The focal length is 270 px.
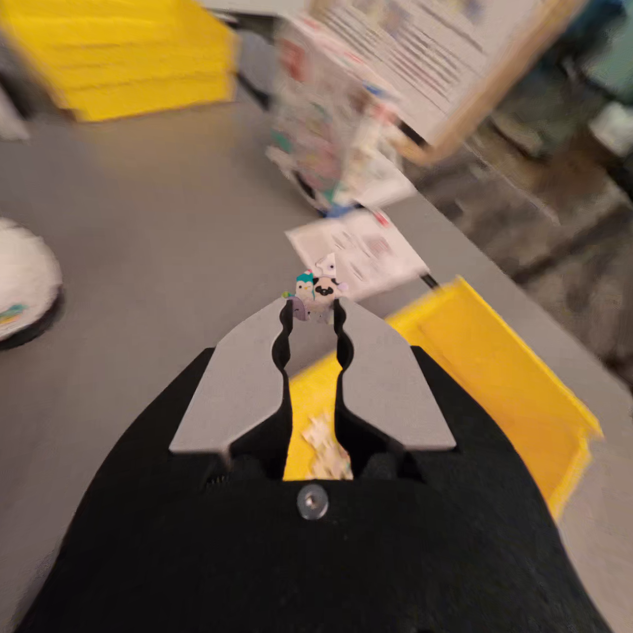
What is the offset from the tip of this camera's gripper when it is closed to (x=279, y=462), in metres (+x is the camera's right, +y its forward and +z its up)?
(-0.038, 0.132, -0.159)

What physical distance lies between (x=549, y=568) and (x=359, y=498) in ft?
0.108

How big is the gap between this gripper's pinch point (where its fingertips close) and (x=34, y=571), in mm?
312

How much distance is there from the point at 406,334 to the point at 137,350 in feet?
1.151

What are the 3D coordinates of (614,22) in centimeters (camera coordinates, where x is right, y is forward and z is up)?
(462.3, 412.2, 456.6)

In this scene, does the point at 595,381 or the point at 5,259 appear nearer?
the point at 5,259

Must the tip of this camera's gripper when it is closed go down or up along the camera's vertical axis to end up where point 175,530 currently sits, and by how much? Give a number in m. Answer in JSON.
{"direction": "down", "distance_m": 0.044}

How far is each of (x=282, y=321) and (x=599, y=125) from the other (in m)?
3.511

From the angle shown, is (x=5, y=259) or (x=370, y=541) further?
(x=5, y=259)

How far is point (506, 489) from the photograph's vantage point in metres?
0.056

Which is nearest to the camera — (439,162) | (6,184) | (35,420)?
(35,420)

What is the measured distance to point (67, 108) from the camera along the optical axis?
400 mm

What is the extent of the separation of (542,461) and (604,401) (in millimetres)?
282

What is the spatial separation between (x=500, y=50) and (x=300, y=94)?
0.246 m

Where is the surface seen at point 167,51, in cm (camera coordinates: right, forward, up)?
(-23.6, 42.2, 42.0)

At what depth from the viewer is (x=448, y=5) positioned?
1.048ft

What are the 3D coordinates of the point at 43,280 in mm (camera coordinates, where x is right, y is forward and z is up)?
(-292, 283, 38)

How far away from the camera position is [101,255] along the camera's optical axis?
0.339 meters

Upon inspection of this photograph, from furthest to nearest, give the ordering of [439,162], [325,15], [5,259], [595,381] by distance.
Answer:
[439,162] → [595,381] → [325,15] → [5,259]

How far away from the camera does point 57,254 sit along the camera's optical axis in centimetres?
32.7

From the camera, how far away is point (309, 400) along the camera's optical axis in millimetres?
317

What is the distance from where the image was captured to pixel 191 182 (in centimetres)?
43.1

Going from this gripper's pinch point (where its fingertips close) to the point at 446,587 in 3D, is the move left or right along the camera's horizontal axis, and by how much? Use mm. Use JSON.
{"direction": "right", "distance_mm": 21}

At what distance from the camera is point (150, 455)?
62 mm

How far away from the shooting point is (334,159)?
0.388 m

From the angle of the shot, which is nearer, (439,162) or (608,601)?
(608,601)

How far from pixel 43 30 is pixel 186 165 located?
33.2 centimetres
